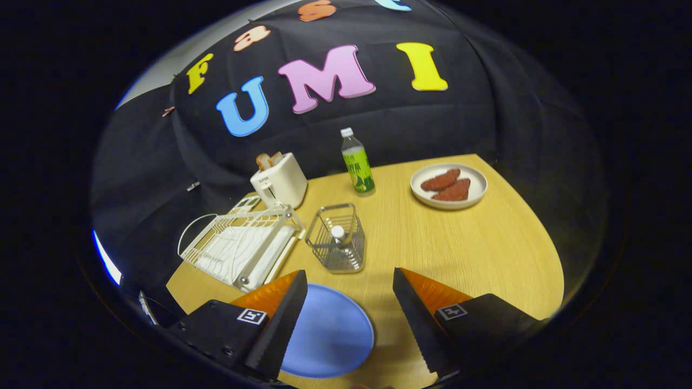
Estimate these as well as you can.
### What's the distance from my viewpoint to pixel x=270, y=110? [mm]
Roughly 599 mm.

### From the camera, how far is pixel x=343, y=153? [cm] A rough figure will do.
Roughly 43 cm.

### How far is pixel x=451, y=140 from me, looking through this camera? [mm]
Roughly 608 mm.

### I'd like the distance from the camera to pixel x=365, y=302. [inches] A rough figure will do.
Roughly 9 in.

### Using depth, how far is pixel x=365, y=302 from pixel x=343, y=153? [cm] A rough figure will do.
Roughly 38 cm.

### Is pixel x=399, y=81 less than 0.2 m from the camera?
No.

